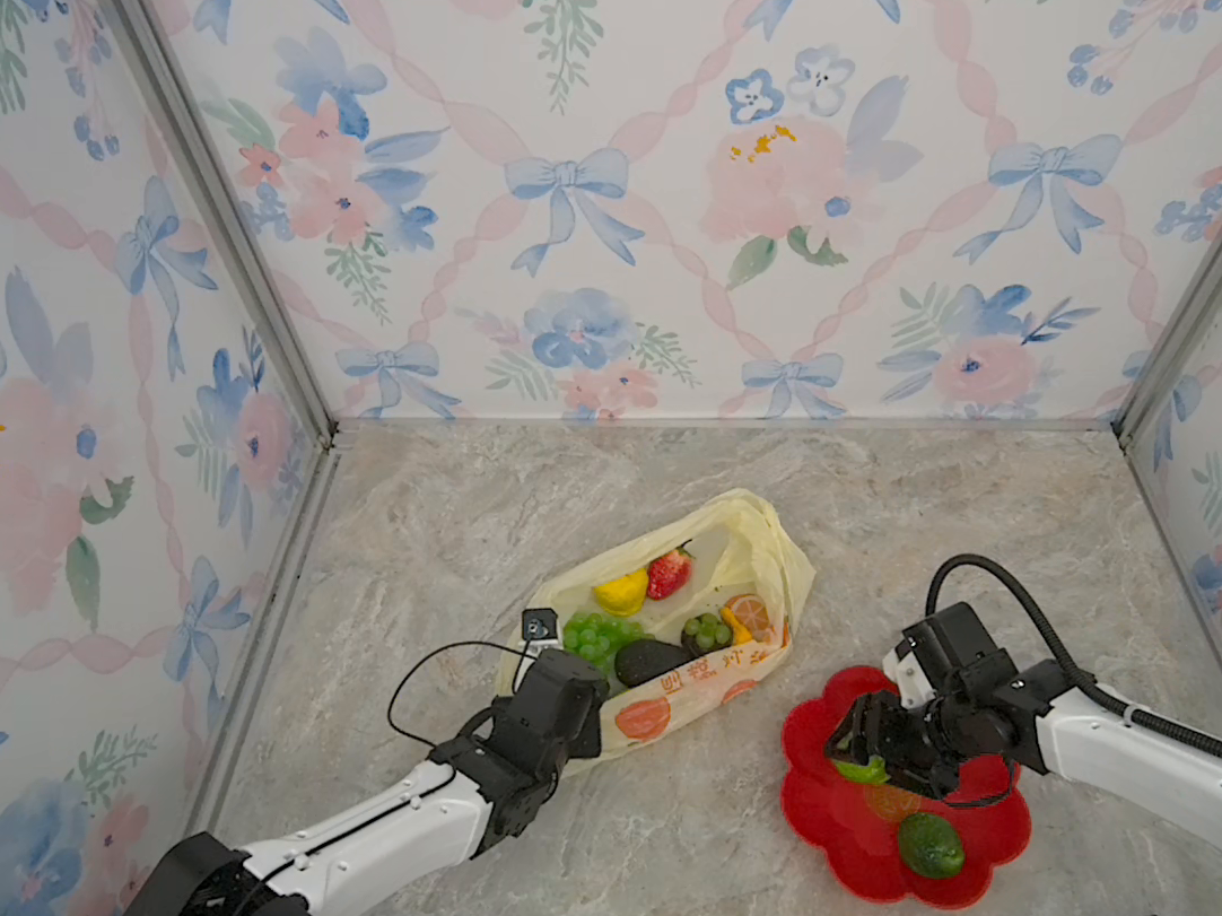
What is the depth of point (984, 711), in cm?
65.7
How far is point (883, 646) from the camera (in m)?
1.002
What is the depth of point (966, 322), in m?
1.135
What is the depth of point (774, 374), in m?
1.207
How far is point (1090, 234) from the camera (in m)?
1.028
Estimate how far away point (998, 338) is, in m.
1.155
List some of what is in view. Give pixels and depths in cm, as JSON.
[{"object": "pale yellow plastic bag", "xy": [671, 625], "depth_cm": 101.8}, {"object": "dark green avocado", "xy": [927, 839], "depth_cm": 80.2}, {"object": "dark avocado in bag", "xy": [637, 661], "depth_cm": 93.5}, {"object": "purple mangosteen green calyx", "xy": [705, 633], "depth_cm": 94.9}, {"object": "red fruit in bag", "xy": [668, 574], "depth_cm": 102.0}]
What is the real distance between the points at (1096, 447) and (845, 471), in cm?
36.9
